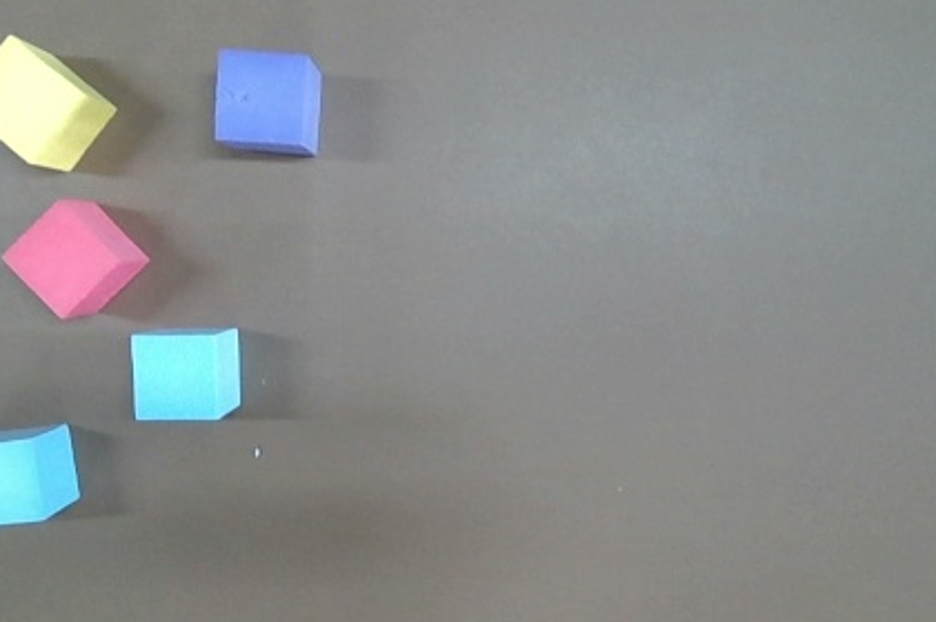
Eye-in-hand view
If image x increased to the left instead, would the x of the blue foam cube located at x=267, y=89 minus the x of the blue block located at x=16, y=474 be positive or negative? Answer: negative
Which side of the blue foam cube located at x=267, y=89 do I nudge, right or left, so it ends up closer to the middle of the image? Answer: left
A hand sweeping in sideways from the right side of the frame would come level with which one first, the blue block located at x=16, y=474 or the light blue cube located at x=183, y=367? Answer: the light blue cube
